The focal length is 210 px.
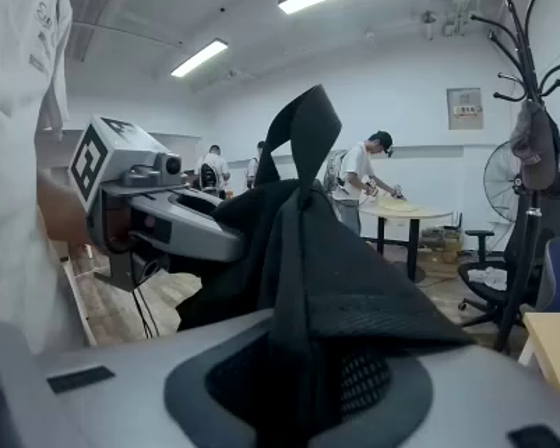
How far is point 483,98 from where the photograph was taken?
1.60 m

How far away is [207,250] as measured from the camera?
14.6 centimetres

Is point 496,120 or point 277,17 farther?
point 277,17

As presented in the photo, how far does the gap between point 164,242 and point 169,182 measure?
0.07 m

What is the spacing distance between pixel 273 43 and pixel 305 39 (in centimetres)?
50.7

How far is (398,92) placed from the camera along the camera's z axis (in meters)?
2.22

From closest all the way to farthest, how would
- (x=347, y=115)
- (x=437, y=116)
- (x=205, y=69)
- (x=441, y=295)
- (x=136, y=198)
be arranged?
(x=136, y=198), (x=441, y=295), (x=437, y=116), (x=347, y=115), (x=205, y=69)

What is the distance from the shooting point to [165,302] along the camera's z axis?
6.410ft

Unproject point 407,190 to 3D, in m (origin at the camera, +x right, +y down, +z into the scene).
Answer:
(1.703, -0.439, 2.490)

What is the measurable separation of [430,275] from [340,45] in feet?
11.16

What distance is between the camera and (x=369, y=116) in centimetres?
253.6

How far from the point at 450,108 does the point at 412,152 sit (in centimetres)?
77.6

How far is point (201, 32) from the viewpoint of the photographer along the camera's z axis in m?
2.37

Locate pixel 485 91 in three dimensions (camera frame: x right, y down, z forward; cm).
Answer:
(248.3, -162.0, 155.8)

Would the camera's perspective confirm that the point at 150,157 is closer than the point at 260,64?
Yes

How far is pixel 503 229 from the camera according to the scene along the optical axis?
1802mm

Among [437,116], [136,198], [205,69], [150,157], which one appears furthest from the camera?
[205,69]

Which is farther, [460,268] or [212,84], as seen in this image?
[212,84]

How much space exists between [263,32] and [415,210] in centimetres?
315.3

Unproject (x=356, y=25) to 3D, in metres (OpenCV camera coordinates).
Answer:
(0.952, -2.670, 2.010)

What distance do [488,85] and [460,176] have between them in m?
1.26

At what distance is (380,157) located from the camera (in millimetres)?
2597

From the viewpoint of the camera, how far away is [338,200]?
2.01 meters
